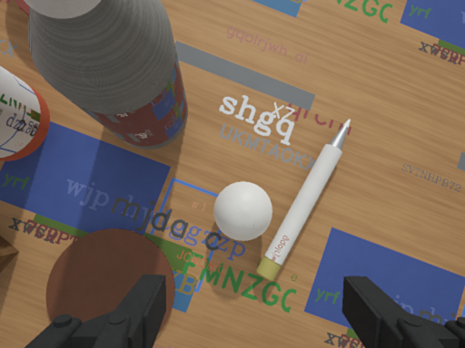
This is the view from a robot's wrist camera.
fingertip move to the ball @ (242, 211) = Left: 1 mm, up: 12 mm and forward: 92 mm.
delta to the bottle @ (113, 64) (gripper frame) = Left: 56 mm, up: 90 mm and forward: 10 mm.
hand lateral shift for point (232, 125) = Left: 7 mm.
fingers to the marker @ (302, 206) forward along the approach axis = 123 mm.
